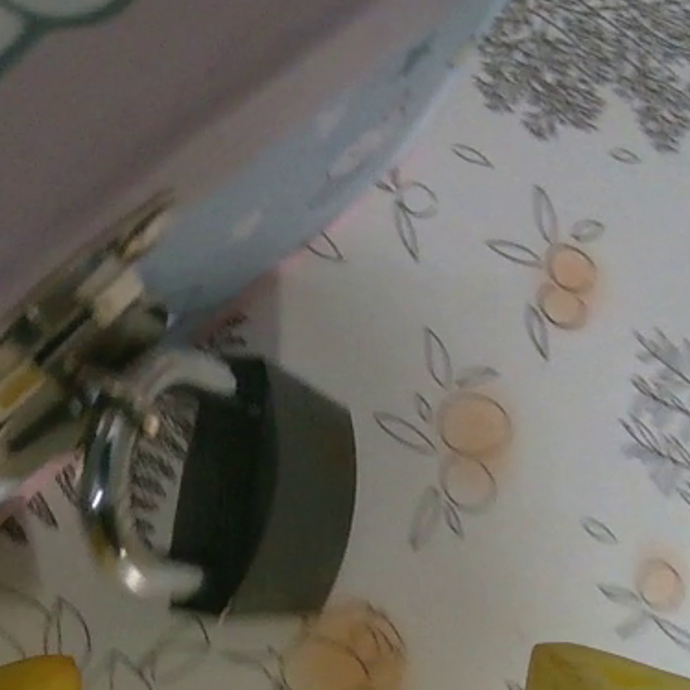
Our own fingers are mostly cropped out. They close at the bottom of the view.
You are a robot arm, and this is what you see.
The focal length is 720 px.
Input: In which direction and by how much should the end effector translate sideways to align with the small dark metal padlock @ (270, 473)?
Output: 0.005m left
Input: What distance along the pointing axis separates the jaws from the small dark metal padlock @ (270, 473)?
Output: 0.013m
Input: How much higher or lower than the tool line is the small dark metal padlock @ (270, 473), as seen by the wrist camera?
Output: 0.025m up
